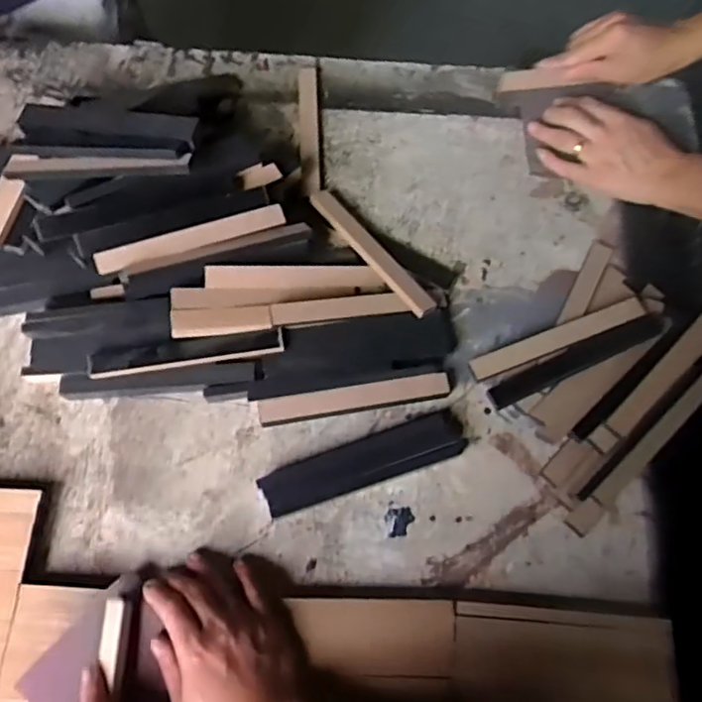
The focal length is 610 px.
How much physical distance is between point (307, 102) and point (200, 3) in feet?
5.523

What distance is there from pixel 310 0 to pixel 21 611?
6.182 feet

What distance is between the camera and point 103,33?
81.3cm

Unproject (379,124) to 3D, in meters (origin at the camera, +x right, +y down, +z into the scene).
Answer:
(0.032, -0.256, 0.685)

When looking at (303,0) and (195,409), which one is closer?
(195,409)

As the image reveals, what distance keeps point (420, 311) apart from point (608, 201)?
24.7 centimetres

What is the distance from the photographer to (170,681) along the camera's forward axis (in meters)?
0.450

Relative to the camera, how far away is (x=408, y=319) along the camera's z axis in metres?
0.575

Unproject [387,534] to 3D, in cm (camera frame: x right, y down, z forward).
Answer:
(3.2, 16.2, 53.5)

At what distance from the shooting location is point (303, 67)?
70.3cm

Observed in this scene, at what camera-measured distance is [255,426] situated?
563 mm

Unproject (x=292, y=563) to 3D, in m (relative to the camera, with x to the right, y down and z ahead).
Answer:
(-0.051, 0.184, 0.524)

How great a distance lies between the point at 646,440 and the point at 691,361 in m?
0.085

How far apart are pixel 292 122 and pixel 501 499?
17.97 inches

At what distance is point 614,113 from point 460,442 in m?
0.378

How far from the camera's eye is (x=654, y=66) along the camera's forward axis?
657mm

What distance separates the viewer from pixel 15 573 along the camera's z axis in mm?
494

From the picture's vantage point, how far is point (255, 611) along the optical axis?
475 millimetres

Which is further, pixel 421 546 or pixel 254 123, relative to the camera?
pixel 254 123

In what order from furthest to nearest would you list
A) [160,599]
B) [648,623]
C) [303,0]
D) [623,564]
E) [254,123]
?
[303,0], [254,123], [623,564], [648,623], [160,599]

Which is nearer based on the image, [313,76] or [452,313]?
[452,313]

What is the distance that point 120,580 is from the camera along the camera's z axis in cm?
49.4

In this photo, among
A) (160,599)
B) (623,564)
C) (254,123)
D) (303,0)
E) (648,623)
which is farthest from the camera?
(303,0)
